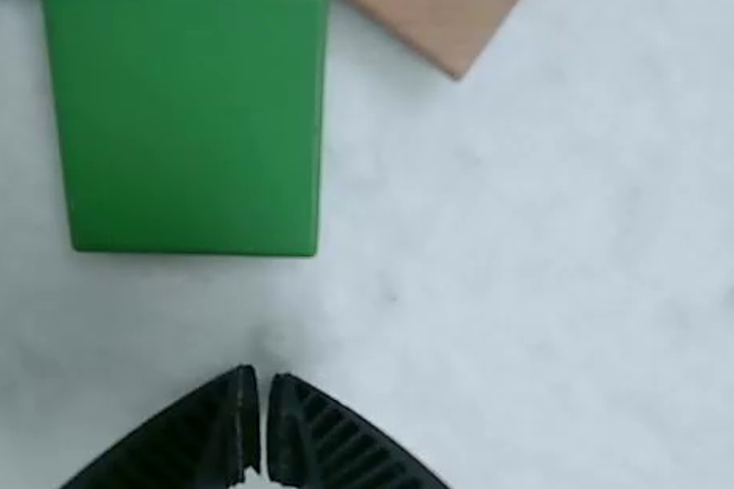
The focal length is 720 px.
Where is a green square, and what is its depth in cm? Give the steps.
Pixel: (190, 86)
Endpoints: (57, 117), (320, 122)
Apparent span = √((320 - 57)² + (122 - 117)²) = 263 px
Physical span ≈ 3.6 cm
Distance = focal length × physical span / apparent span = 720 × 3.6 / 263 = 9.9 cm
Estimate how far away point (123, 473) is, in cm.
9.9
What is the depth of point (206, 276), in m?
0.12
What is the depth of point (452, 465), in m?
0.13
